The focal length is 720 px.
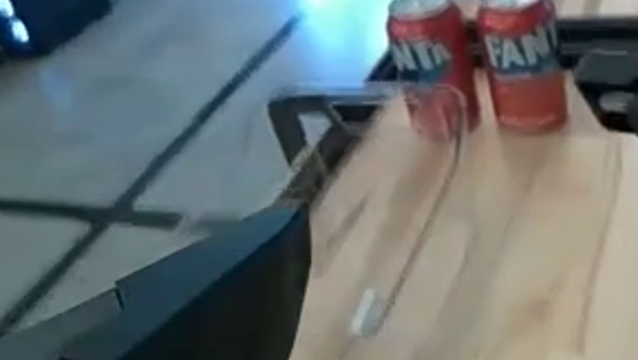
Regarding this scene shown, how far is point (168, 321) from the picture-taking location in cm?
7.4

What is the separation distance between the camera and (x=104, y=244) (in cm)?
219.4

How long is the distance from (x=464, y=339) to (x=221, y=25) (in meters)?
2.887

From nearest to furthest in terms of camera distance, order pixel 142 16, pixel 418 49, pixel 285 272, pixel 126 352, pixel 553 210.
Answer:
pixel 126 352, pixel 285 272, pixel 553 210, pixel 418 49, pixel 142 16

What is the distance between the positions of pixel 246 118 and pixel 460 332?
2.101 metres

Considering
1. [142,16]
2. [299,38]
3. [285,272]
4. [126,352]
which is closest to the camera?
[126,352]

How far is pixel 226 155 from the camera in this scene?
7.749 feet

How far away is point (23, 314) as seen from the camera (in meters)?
2.056

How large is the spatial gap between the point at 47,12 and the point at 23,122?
698 millimetres

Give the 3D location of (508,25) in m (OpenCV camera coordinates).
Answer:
(0.149, -0.122, 0.542)

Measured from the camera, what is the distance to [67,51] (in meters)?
3.434

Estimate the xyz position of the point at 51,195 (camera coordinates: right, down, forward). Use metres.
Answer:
(-0.817, 0.039, 2.488)

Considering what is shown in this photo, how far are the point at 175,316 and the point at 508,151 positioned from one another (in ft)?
1.793

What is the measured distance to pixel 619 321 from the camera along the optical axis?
1.399 ft

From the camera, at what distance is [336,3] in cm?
306.3

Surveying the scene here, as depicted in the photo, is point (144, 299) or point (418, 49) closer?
point (144, 299)

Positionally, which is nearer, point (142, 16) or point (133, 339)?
point (133, 339)

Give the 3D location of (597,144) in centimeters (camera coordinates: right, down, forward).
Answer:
(23.0, -2.8, 56.3)

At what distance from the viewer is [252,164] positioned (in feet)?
7.495

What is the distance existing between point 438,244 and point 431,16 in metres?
0.184

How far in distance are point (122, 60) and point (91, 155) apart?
28.42 inches

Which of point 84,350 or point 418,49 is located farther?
point 418,49

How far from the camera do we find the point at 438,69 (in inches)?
23.28
